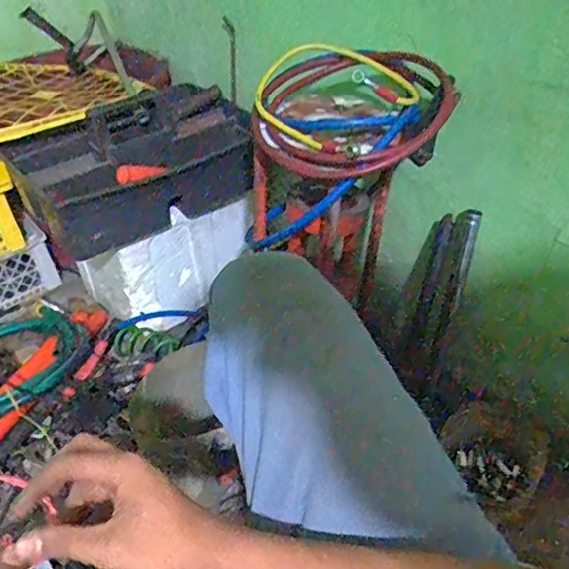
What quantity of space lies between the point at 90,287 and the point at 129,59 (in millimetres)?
508

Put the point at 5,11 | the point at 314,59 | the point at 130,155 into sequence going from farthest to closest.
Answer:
the point at 5,11 → the point at 130,155 → the point at 314,59

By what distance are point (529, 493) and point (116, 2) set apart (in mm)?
1220

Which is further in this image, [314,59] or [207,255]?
[207,255]

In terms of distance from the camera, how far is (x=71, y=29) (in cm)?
123.8

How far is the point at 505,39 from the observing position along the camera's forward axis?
61.1 cm

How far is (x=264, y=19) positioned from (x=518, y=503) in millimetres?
879

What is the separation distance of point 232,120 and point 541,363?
0.67 meters

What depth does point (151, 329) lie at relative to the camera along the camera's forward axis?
107.4 centimetres

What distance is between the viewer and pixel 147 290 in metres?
1.02

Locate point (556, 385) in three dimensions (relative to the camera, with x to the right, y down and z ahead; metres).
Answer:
(0.390, 0.145, 0.815)

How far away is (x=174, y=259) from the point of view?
1.03 meters

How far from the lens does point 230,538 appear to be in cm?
39.0

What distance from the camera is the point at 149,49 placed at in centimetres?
121.6

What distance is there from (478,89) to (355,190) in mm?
212

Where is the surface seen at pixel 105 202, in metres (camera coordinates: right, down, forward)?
(-0.309, -0.142, 0.985)

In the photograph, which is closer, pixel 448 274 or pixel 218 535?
pixel 218 535

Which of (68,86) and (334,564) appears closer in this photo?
(334,564)

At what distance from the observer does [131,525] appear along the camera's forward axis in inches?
15.02

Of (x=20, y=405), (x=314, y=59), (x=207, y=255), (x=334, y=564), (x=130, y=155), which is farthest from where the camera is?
(x=207, y=255)

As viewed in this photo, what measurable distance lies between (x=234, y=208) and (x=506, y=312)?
0.51 meters

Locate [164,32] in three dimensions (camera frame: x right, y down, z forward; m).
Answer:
(-0.245, -0.516, 1.162)

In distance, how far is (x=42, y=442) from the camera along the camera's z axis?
85.9 centimetres
